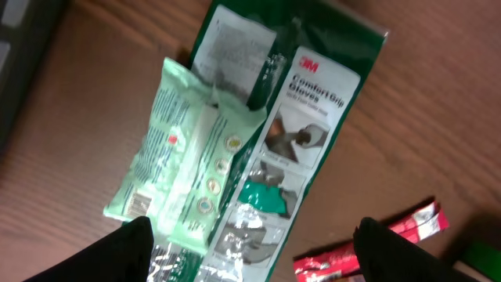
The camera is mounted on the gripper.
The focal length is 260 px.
Q: How far are the pincers' tips from the pale green wipes pack?
A: 0.095 metres
Q: Where's the barcode @ (x=139, y=202) relative to the claw, left or right?
A: Left
Q: From the fingertips, how far forward (along the gripper axis) is the barcode @ (x=139, y=202)?
A: 0.074 metres
